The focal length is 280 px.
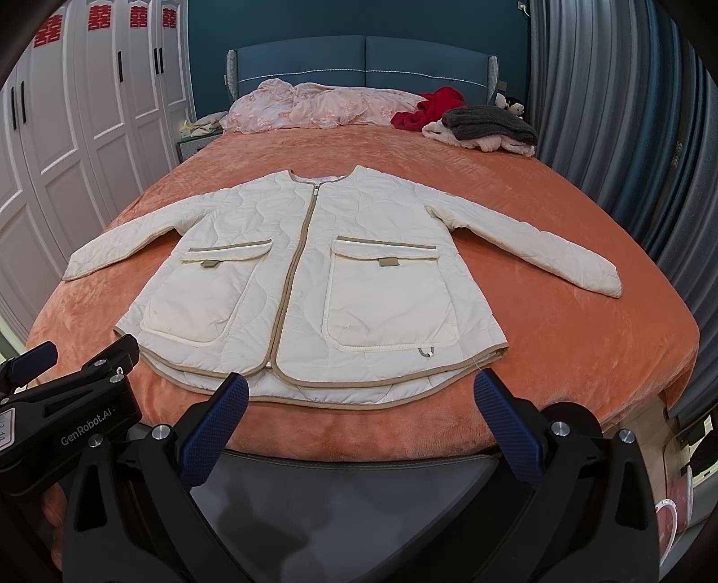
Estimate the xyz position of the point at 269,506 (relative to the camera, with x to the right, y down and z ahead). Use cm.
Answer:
(-8.2, 19.4, 18.5)

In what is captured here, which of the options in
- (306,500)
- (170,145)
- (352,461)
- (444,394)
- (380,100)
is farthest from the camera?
(170,145)

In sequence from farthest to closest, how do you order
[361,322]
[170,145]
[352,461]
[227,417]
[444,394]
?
[170,145], [361,322], [444,394], [352,461], [227,417]

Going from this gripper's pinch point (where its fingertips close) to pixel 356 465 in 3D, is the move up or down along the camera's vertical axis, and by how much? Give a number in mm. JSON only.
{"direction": "down", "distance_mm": 122}

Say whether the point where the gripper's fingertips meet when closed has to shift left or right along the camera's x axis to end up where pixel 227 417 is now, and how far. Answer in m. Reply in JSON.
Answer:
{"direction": "left", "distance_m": 0.050}

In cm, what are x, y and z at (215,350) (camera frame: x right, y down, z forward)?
(-16.4, 6.6, 27.9)

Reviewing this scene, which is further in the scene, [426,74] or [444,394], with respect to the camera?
[426,74]

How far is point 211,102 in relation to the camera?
4.977 ft

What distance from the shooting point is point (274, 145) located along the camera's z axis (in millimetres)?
958

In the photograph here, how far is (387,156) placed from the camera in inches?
32.11

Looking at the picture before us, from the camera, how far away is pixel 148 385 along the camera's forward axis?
25.1 centimetres

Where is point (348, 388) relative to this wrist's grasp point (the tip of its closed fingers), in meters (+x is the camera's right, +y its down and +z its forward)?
(-0.012, 0.056, 0.126)

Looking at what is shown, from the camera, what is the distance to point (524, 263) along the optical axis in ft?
1.38

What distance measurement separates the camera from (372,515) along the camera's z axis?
183mm

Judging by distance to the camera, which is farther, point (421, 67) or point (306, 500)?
point (421, 67)

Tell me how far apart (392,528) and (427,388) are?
142 mm

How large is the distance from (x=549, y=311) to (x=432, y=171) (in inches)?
21.54

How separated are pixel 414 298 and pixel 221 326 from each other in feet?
0.78

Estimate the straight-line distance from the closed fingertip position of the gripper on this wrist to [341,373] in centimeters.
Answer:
14.3

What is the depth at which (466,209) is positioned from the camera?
48.9 cm

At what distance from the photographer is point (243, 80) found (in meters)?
1.33

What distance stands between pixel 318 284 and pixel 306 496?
0.840 feet

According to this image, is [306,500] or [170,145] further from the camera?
[170,145]

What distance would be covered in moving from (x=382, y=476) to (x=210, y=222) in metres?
0.52

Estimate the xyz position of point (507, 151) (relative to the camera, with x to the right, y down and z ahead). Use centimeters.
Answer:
(69.1, -66.0, 103.3)

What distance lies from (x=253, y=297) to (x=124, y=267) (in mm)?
349

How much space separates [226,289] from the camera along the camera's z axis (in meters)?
0.35
